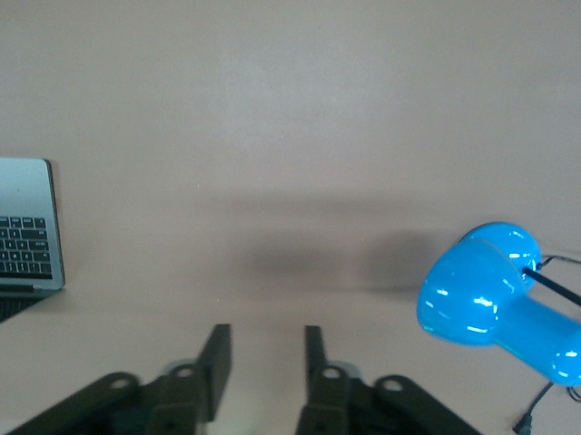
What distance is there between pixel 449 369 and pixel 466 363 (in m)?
0.03

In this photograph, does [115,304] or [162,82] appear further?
[115,304]

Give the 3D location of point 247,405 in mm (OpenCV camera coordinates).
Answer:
(-81, 334, 624)

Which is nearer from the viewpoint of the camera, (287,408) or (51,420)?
(51,420)

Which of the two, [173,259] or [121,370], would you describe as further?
[121,370]

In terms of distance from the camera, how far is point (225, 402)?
62.3 centimetres

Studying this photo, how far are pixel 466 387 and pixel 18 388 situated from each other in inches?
31.18

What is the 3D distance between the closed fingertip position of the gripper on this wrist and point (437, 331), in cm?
25.1

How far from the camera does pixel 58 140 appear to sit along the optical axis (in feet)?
1.72

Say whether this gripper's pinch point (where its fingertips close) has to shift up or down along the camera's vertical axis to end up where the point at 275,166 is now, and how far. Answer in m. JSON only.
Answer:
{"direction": "up", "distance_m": 0.139}

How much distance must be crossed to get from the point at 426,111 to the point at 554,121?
19.1 centimetres

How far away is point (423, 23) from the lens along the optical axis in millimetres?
485

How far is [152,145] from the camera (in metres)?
0.53

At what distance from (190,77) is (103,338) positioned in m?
0.46

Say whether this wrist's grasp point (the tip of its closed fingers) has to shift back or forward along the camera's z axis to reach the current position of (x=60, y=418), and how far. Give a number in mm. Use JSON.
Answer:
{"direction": "back", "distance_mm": 70}

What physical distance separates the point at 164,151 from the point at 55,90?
17.8cm

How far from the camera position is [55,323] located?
23.27 inches

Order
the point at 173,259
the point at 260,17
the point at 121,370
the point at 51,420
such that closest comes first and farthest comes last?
the point at 51,420 < the point at 260,17 < the point at 173,259 < the point at 121,370

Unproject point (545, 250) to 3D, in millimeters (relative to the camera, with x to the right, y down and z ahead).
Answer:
(403, 51, 556)

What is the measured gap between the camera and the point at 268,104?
20.11 inches

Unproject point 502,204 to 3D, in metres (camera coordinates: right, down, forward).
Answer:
(0.325, -0.023, 0.541)

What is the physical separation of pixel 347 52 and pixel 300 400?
57.6 cm

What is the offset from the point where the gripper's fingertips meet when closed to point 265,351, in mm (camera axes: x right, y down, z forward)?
(-36, 167, 435)

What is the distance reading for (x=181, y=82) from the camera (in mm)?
505

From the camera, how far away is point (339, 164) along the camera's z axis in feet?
1.74

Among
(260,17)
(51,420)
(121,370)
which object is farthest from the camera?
(121,370)

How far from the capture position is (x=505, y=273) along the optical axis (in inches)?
13.08
